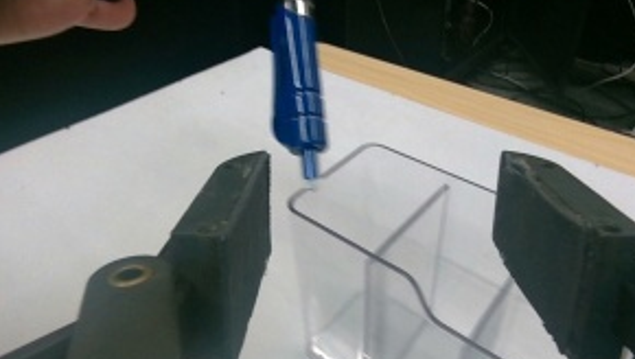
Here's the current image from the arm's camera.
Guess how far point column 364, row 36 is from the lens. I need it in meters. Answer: The depth is 1.594 m.
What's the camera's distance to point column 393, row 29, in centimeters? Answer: It's about 154.2 cm away.
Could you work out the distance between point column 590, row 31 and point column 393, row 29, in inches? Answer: 28.0 in or so.
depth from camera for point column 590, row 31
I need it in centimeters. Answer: It's roughly 159.9 cm from the lens.
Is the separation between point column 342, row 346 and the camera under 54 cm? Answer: Yes
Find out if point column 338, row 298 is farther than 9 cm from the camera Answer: Yes
